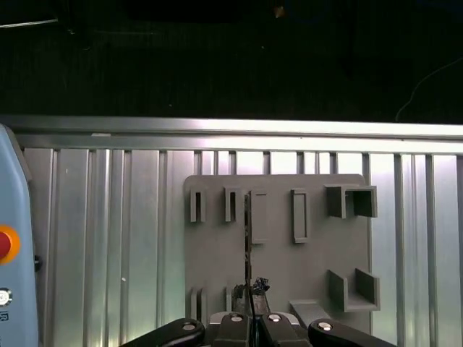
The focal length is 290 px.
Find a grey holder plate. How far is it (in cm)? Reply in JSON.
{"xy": [309, 223], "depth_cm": 31.3}
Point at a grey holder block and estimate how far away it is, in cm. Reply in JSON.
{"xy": [360, 298], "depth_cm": 30.3}
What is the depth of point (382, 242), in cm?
33.5
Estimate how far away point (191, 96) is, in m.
1.120
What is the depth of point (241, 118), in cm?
113.1
